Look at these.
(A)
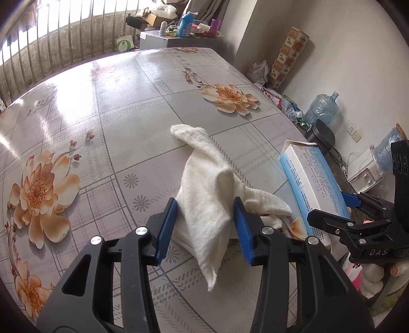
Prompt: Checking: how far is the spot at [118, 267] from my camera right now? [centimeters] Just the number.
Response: 8.9

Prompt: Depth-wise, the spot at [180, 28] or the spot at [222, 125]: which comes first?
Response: spot at [222, 125]

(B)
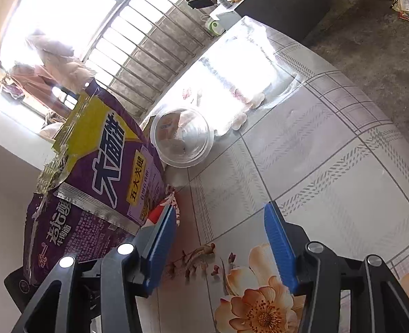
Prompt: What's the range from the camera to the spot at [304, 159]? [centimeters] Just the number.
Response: 17.8

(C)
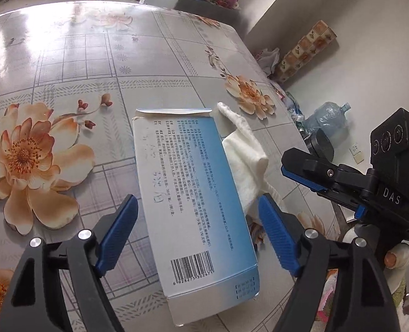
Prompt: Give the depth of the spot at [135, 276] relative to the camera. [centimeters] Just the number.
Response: 11.3

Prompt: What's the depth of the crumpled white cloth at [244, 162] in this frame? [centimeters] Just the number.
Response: 17.9

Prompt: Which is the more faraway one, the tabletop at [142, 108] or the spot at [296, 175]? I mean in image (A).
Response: tabletop at [142, 108]

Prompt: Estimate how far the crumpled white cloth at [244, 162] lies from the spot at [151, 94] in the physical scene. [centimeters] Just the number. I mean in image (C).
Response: 12.1

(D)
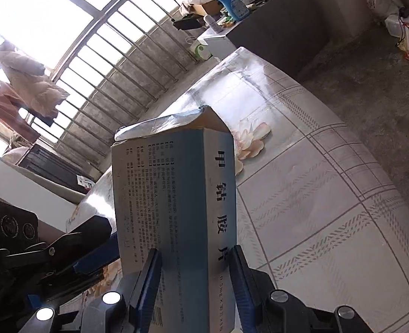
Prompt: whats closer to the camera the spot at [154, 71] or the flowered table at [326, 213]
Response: flowered table at [326, 213]

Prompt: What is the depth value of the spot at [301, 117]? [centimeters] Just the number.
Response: 25.6

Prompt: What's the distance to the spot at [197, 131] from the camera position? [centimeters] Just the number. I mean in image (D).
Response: 10.2

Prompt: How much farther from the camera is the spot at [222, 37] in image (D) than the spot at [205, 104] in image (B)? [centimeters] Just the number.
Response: 54.5

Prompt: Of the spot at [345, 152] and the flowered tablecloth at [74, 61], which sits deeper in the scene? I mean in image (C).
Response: spot at [345, 152]

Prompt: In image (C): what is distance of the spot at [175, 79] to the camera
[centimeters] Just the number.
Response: 21.8

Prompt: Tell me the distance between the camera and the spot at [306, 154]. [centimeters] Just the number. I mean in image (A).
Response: 17.1

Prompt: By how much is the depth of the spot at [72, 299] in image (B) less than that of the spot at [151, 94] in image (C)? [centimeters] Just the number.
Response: 13.5

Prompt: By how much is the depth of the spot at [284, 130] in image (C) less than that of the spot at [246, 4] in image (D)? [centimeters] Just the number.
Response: 60.1

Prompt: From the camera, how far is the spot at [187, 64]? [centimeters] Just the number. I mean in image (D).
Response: 226.6

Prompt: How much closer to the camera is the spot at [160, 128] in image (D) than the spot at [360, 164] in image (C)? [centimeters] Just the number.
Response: 116.9

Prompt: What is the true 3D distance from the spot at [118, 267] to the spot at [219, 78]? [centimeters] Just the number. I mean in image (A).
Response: 34.1

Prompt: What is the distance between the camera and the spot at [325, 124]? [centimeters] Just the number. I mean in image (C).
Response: 124.9

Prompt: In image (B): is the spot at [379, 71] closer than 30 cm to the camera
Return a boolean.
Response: False

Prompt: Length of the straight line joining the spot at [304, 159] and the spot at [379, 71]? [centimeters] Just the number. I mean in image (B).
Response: 77.5

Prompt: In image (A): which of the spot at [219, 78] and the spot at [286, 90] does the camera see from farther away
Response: spot at [286, 90]

